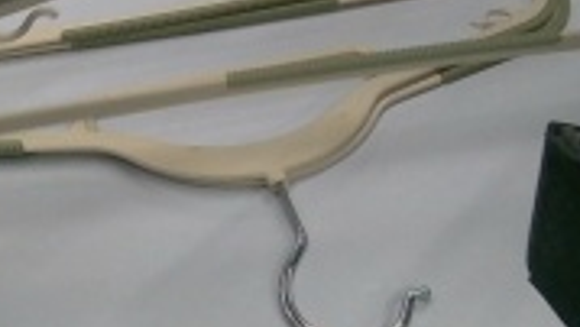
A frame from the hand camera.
Give me the depth of the spot at pixel <208, 63>.
a. 359 mm
b. 163 mm
c. 241 mm

a

How much farther into the scene does the spot at pixel <82, 280> lie than the spot at pixel <578, 169>?
a. 306 mm
b. 170 mm
c. 94 mm
d. 52 mm

b

From the camera's point of view, how much farther is the spot at pixel <1, 37> than the spot at pixel <555, 260>?
a. 252 mm
b. 445 mm
c. 143 mm

a

